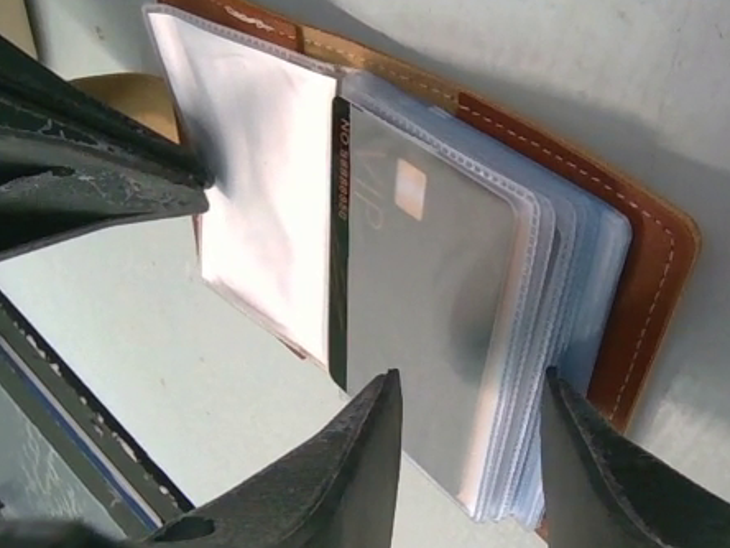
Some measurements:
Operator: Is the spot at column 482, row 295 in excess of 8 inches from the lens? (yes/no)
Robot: no
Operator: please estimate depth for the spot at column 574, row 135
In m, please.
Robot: 0.129 metres
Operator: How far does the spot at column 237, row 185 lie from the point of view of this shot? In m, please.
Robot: 0.209 metres
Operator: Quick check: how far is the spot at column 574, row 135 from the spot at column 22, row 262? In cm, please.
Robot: 37.1 centimetres
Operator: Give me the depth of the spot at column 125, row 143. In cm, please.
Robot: 20.4 centimetres
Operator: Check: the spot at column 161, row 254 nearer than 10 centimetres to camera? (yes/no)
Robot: no
